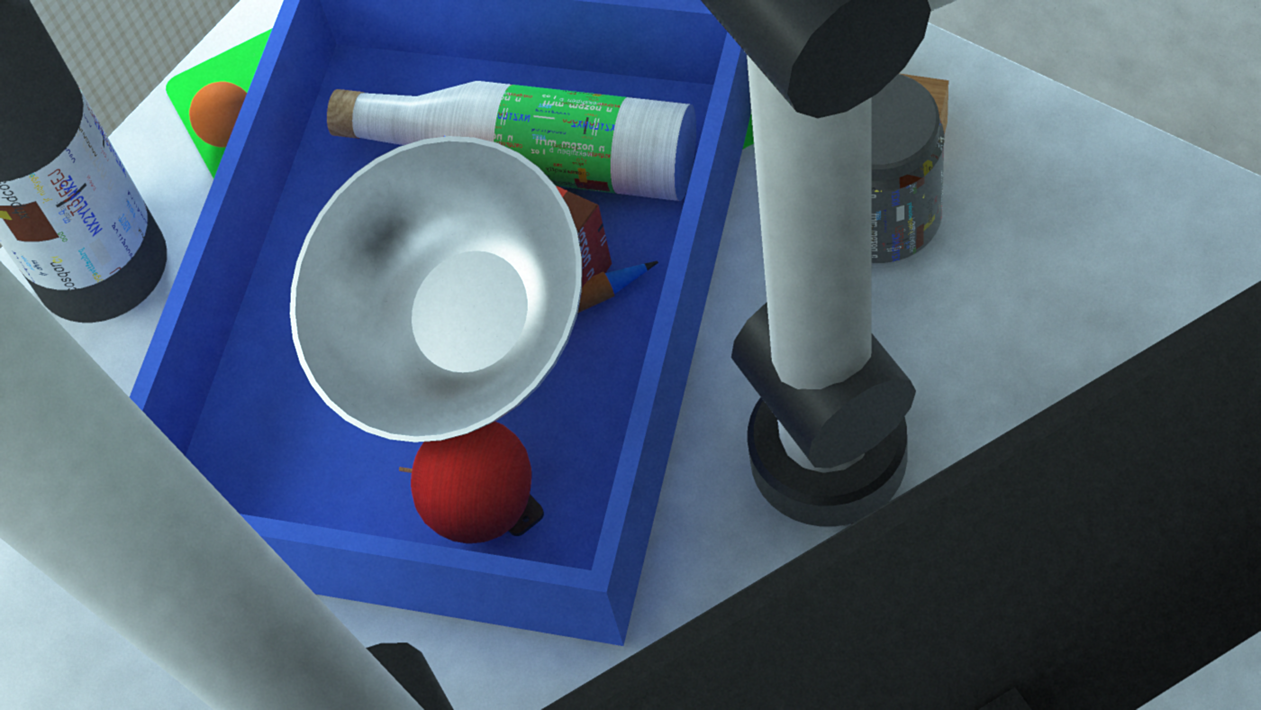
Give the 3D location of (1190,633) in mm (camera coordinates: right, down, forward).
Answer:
(245, 122, 887)

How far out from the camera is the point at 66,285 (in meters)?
1.245

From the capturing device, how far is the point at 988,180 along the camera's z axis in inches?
49.56

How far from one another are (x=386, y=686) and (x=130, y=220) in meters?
0.505

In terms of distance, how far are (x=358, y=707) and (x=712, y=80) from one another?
619mm

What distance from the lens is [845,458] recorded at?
3.581 ft

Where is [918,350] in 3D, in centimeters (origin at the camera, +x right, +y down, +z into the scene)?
(17.1, -0.3, 120.4)

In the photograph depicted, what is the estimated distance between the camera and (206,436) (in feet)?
4.021

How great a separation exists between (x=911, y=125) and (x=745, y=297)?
0.501 feet

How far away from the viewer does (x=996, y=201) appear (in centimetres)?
125.0

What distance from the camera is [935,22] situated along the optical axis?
6.211 feet

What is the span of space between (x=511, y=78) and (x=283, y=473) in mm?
312

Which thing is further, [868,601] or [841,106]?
[841,106]

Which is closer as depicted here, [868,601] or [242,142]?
[868,601]

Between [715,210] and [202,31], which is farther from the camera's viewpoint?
[202,31]

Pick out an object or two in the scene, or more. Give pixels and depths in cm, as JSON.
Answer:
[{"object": "bowl", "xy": [436, 289], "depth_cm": 118.1}, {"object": "bottle", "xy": [541, 131], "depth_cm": 124.1}]

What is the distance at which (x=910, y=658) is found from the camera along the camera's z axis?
71.3 cm

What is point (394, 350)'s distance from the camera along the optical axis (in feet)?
3.857
